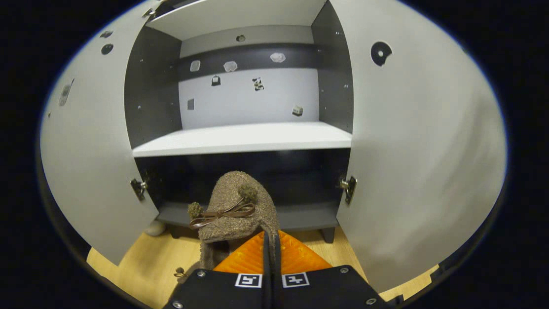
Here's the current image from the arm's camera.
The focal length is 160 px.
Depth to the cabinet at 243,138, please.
Roughly 0.300m
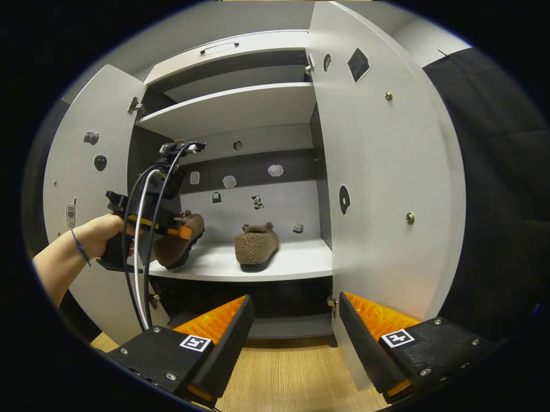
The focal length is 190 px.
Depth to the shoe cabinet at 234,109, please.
Roughly 0.444m
